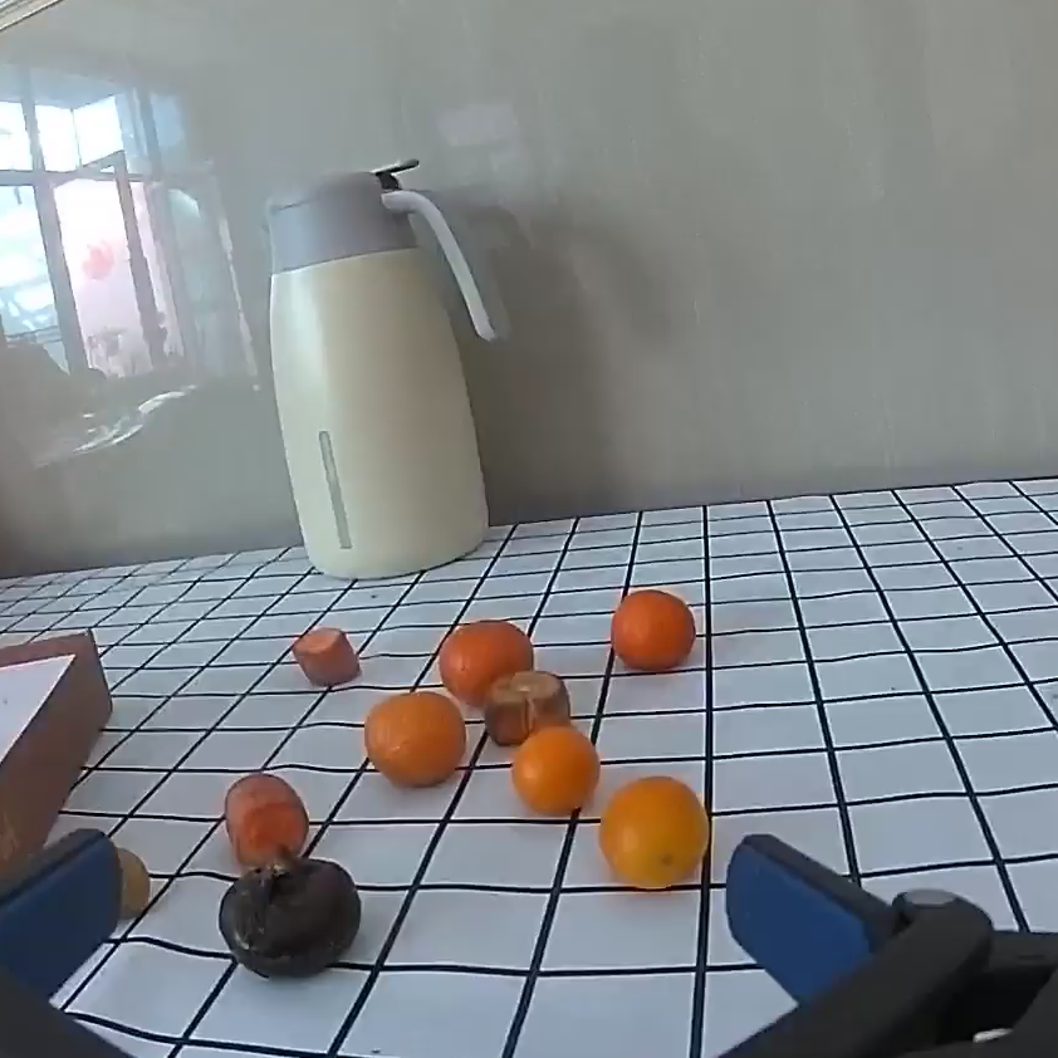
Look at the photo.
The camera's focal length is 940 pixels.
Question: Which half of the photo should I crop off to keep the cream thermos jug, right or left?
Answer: right

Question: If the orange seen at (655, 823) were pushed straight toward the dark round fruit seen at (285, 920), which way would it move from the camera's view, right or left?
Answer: left

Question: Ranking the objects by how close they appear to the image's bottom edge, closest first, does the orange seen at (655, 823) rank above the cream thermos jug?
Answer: yes

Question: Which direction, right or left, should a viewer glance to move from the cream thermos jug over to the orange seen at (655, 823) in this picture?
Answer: right

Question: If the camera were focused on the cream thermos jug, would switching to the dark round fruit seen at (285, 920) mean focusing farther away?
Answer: no

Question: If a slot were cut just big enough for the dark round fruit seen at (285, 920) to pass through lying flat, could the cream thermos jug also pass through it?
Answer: no

